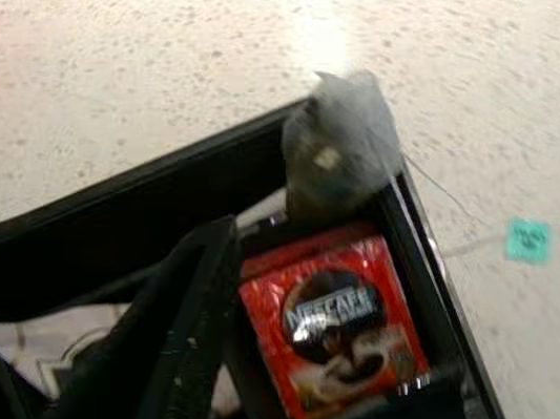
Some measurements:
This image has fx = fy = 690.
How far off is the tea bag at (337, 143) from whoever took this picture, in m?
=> ~0.242 m
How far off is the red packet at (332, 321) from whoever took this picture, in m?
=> ~0.292 m
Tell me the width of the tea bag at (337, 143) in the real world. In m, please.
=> ~0.042 m
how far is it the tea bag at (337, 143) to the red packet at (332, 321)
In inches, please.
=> ~3.3 in
